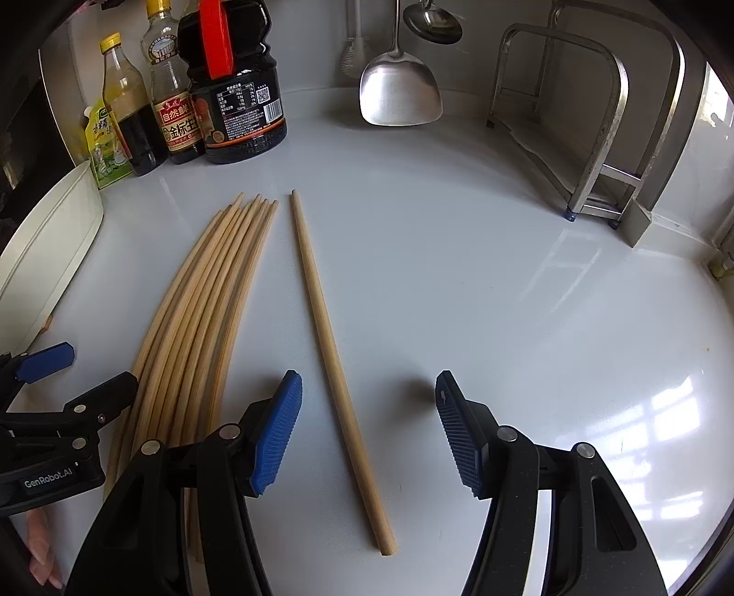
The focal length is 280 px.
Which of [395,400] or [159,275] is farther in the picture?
[159,275]

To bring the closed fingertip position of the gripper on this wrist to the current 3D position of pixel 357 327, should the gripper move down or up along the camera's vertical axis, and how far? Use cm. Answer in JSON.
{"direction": "up", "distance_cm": 2.9}

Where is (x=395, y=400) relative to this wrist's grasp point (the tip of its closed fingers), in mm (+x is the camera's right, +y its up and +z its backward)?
(11, -3, 5)

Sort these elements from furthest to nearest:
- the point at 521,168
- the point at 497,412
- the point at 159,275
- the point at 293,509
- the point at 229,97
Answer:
the point at 521,168
the point at 229,97
the point at 159,275
the point at 497,412
the point at 293,509

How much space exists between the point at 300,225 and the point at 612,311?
231 mm

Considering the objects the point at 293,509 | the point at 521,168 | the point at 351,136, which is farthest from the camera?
the point at 351,136

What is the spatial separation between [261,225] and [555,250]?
21.9cm

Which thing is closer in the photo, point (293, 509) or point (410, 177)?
point (293, 509)

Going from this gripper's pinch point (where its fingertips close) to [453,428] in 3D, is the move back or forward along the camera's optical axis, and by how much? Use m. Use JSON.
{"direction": "back", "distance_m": 0.037}

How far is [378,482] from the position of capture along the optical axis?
104 mm

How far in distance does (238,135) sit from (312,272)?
0.661ft

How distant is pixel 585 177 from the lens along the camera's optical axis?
0.160 meters

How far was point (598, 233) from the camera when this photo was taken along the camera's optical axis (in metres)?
0.191

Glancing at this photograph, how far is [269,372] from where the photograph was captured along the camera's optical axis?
0.430 ft

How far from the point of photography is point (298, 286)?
0.521 ft

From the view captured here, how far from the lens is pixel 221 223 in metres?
0.178

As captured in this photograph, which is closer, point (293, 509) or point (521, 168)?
point (293, 509)

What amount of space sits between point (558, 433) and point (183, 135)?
0.449 meters

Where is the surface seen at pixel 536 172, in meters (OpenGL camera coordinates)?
(0.183, 0.153, -0.241)

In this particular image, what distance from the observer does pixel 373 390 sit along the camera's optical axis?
0.126 metres

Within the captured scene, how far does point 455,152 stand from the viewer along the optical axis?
253 mm

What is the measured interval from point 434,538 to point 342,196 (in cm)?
22.4

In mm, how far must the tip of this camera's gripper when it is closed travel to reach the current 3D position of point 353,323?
36

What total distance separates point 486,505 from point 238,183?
0.303 m

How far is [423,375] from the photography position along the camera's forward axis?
130mm

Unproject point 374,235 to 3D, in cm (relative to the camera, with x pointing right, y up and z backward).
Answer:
(0.3, 5.0, -18.1)

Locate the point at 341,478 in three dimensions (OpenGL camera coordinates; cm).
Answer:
(-1.1, -7.0, -10.5)
